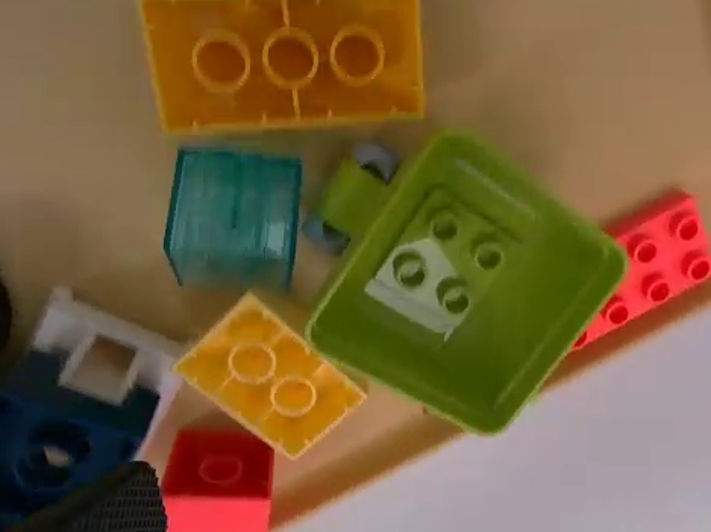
Q1. To slide the green block @ (473, 279) horizontally in the image until it touches the small yellow block @ (252, 363), which way does the green block @ (473, 279) move, right or left?
A: right B: left
A1. B

Q2. Were the small yellow block @ (252, 363) and the green block @ (473, 279) swapped, would the camera then see the small yellow block @ (252, 363) to the left or right of the green block @ (473, 279)?
A: right B: left
A2. A

Q3. Scanning upward from the bottom edge of the image, which of the green block @ (473, 279) or the small yellow block @ (252, 363) do you hit first?
A: the small yellow block B: the green block
A3. A

